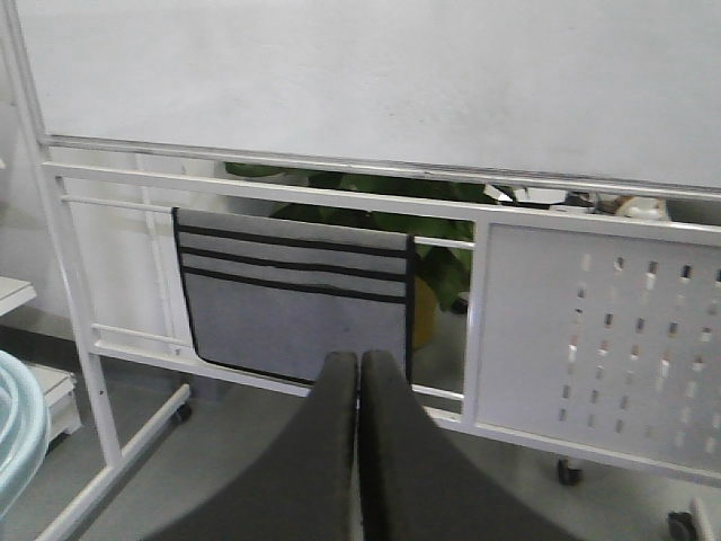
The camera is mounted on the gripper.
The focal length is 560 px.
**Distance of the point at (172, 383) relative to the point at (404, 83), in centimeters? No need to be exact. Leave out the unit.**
118

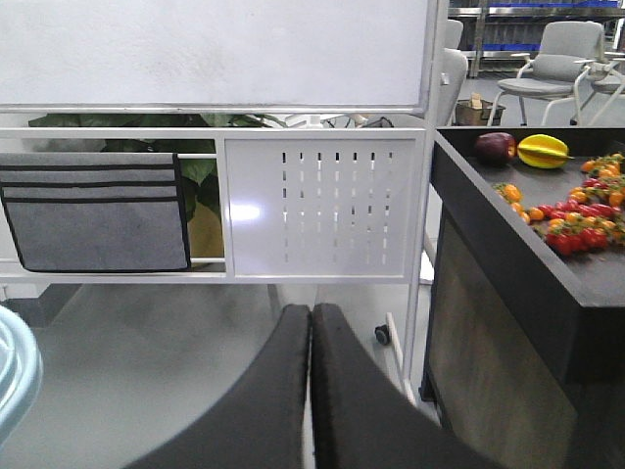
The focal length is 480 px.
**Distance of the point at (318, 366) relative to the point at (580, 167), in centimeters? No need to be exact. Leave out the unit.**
112

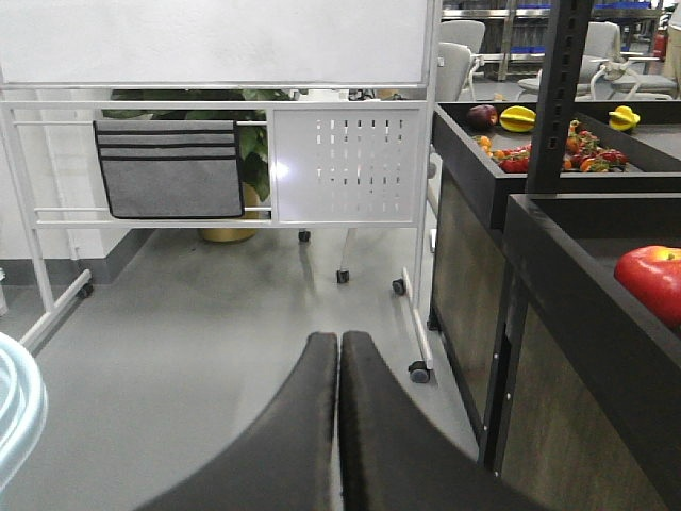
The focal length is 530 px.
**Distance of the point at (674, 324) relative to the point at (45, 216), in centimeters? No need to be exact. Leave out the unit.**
200

